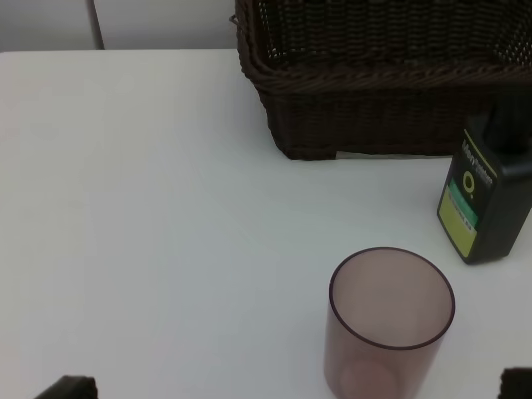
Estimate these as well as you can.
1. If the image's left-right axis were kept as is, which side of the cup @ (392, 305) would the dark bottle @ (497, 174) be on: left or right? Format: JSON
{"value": "right"}
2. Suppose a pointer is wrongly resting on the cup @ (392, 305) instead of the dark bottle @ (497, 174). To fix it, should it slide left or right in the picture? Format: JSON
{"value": "right"}
